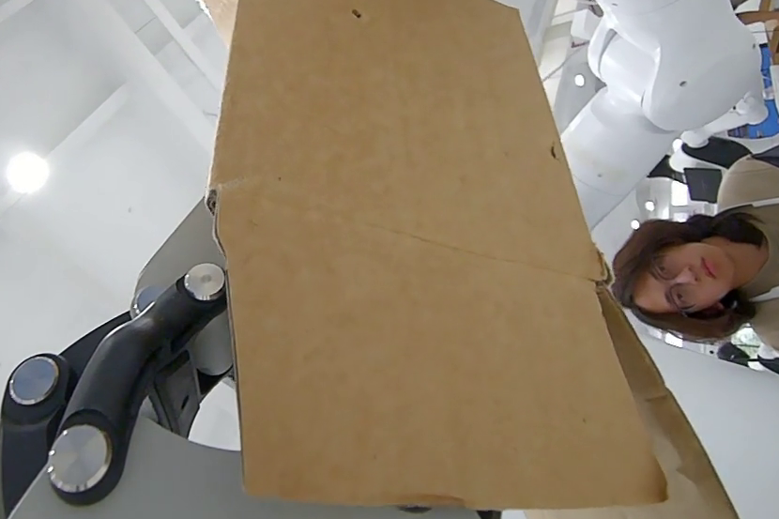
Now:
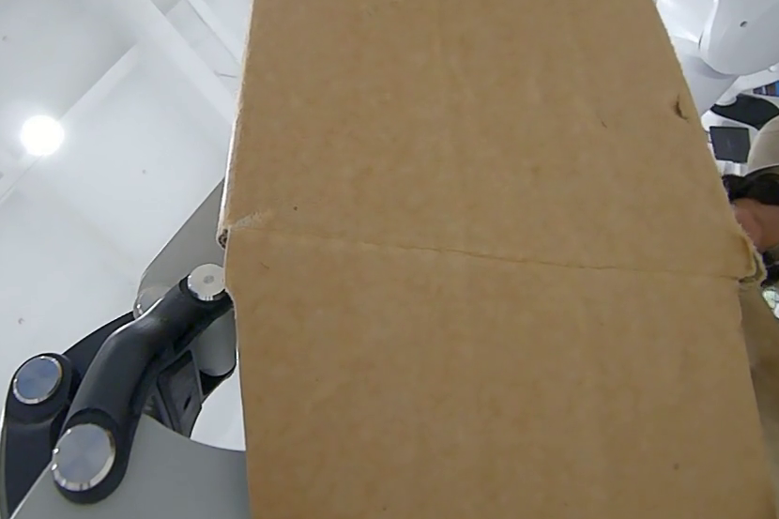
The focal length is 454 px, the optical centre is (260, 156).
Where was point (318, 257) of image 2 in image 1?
moved
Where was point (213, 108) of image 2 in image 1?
[200, 146]
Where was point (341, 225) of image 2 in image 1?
moved
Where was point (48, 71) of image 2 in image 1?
[36, 109]
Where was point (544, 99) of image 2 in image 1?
moved
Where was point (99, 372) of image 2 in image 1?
on the gripper
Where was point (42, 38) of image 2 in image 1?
[32, 76]
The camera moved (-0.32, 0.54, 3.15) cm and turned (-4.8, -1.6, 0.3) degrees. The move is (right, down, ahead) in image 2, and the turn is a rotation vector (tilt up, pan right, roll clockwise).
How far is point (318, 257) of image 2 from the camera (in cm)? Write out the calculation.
Match in image 1: it moved, so can't triangulate
Depth ≈ 6.0 cm
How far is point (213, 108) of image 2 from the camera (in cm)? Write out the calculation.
Match in image 1: (200, 146)
Lens distortion: small
With the camera's turn undone = (200, 146) rotated by (4.8, 1.6, -0.3) degrees = (212, 108)
Disparity in x = 212 - 213 = -1 px, too small to triangulate
Depth ≈ 480.1 cm
